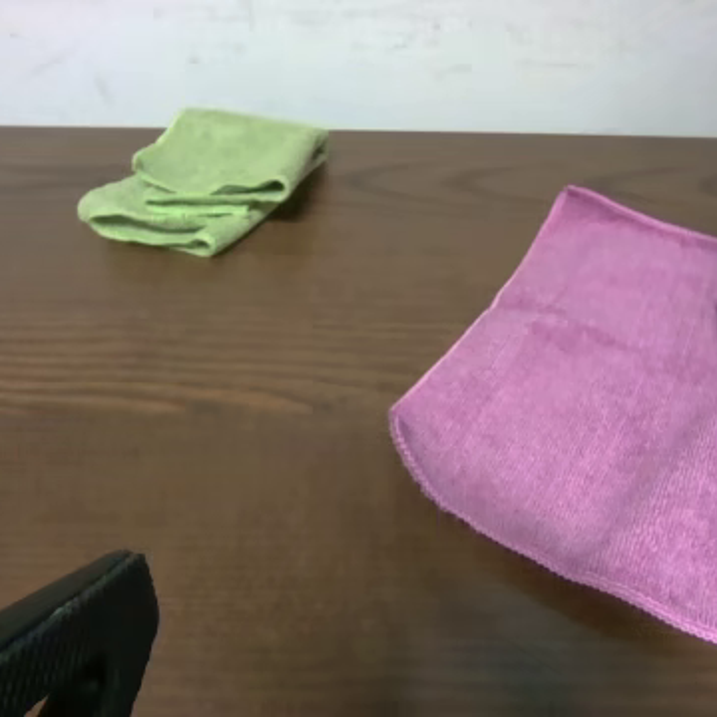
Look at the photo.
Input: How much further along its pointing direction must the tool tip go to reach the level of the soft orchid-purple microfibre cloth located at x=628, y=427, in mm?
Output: 206 millimeters
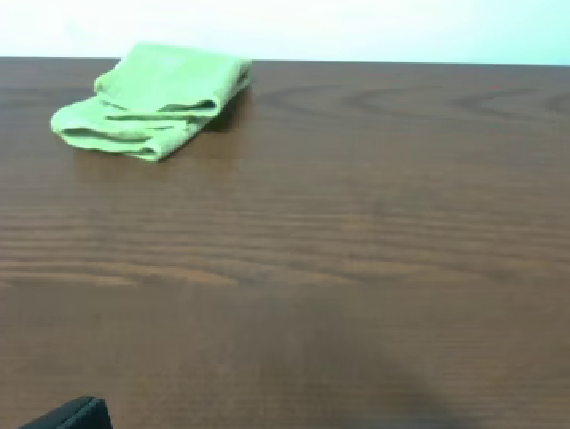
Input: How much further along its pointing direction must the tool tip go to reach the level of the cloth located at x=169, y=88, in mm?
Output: 396 millimeters
